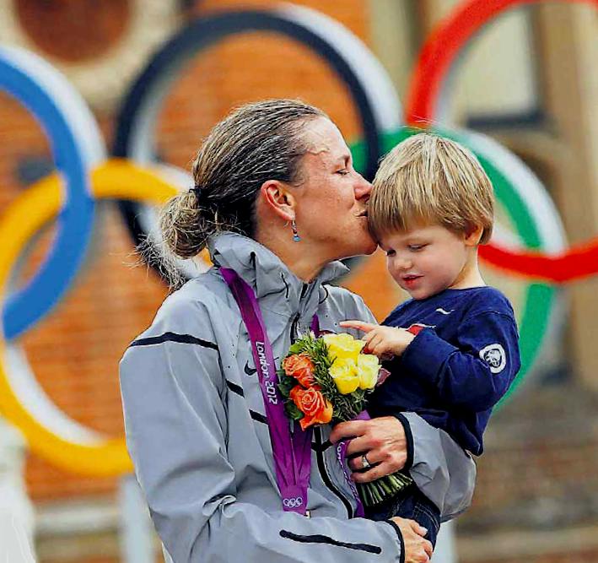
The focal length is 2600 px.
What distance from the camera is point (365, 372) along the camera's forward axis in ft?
14.8

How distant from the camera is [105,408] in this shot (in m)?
13.7

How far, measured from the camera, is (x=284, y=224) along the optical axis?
470cm

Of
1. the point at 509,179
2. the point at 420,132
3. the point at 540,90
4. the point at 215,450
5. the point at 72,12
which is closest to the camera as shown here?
the point at 215,450

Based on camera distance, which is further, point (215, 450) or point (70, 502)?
point (70, 502)

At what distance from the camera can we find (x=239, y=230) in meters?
4.70

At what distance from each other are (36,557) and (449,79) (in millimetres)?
4942

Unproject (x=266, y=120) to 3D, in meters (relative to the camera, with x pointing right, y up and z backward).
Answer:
(-0.06, 0.29, -4.67)

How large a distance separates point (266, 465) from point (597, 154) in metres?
12.2

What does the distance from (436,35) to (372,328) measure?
484cm

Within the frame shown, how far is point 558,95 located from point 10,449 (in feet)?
18.3

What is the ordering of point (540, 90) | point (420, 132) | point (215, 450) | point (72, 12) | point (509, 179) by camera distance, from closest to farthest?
point (215, 450) → point (420, 132) → point (509, 179) → point (72, 12) → point (540, 90)

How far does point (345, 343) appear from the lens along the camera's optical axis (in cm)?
454

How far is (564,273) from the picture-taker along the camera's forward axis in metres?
8.89

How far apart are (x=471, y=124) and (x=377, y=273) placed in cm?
326

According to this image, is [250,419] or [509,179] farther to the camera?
[509,179]

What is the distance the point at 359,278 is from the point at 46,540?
7.06 feet

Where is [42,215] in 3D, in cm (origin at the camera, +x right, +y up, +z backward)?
(-97, 25, -982)

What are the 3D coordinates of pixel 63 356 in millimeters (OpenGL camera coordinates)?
(-1247, -398, -13758)

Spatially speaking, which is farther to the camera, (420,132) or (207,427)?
(420,132)

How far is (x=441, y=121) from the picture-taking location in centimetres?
928

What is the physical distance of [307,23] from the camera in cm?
920

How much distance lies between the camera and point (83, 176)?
956cm
